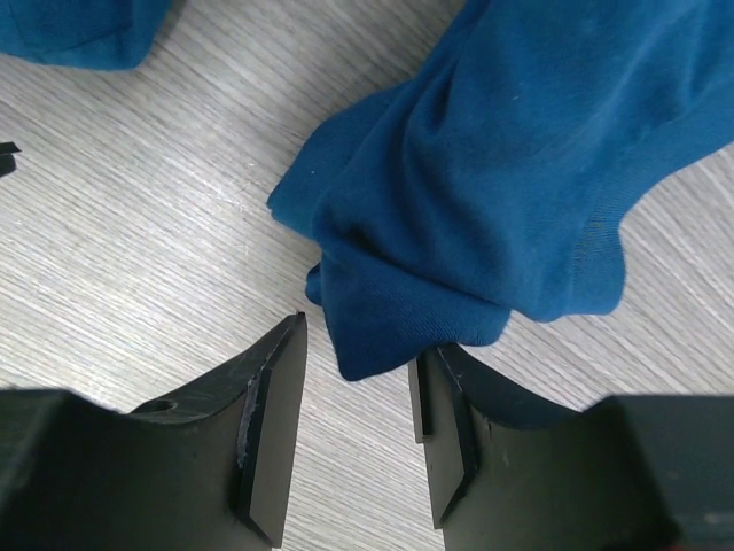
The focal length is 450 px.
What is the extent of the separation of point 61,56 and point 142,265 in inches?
2.55

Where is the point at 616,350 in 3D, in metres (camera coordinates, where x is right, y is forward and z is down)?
(0.101, 0.182, 0.031)

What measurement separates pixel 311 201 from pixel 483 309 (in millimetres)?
57

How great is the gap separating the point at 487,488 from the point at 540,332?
0.121m

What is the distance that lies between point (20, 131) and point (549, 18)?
5.73 inches

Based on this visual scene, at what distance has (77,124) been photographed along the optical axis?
13.1 centimetres

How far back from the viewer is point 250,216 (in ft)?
0.483

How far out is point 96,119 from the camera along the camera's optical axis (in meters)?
0.131

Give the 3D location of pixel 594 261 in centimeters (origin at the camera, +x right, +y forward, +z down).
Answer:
(7.3, 14.4, -0.5)

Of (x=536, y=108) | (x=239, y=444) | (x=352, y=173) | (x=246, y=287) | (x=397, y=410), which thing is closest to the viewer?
(x=239, y=444)

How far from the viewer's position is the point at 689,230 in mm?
160

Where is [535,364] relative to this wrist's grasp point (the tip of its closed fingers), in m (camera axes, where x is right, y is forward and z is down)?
(0.070, 0.032, 0.018)

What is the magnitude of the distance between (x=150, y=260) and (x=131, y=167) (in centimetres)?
3.1

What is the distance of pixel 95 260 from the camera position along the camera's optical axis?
15.0 centimetres

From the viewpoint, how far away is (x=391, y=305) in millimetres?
119

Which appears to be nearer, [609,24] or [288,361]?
[609,24]

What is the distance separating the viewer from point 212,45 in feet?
0.410

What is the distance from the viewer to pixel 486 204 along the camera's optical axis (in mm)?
109

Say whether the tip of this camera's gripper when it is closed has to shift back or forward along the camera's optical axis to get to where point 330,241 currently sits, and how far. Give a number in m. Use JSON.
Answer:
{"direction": "back", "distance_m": 0.030}

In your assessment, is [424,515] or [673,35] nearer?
[673,35]

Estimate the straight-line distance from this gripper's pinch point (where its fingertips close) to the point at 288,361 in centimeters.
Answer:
4.1

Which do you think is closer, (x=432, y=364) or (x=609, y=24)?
(x=609, y=24)

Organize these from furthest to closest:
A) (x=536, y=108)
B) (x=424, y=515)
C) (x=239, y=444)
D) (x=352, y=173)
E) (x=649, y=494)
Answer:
(x=424, y=515)
(x=352, y=173)
(x=536, y=108)
(x=239, y=444)
(x=649, y=494)

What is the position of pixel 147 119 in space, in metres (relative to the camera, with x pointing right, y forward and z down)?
(-0.066, 0.132, -0.046)

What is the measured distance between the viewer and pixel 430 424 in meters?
0.117

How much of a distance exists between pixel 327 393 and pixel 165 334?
65mm

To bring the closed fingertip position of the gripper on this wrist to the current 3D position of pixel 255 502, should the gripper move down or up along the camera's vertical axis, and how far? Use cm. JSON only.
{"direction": "down", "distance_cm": 2.3}
